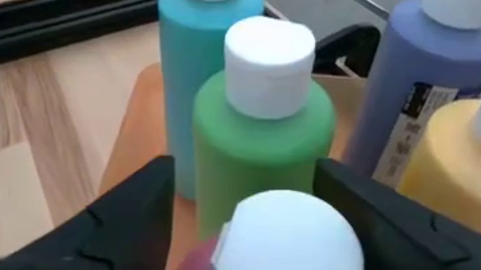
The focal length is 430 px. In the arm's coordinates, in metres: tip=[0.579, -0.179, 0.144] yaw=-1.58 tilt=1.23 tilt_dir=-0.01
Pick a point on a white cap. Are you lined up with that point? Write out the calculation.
White cap: pixel (285, 250)
Where the gripper would land if it went straight down: below the image
Offset right in the image ~ 0.004 m
Offset up in the image ~ -0.028 m (as if seen from straight overhead; perspective puts the point's pixel above the landing spot)
Image right, in the arm's axes = (cos(yaw), sin(yaw)) = (cos(-1.58), sin(-1.58)) = (-0.009, -1.000)
Image up, in the arm's axes = (-sin(yaw), cos(yaw)) = (1.000, -0.009)
Move = offset right * image right + offset up * image up = 0.004 * (-0.009, -1.000) + (-0.028) * (1.000, -0.009) = (-0.028, -0.004) m
New position = tip + move = (0.579, -0.179) + (-0.028, -0.004) = (0.551, -0.183) m
Length of the move = sqrt((-0.028)**2 + (-0.004)**2) = 0.028 m
Lined up (within 0.02 m)? 0.028 >= 0.02, so no
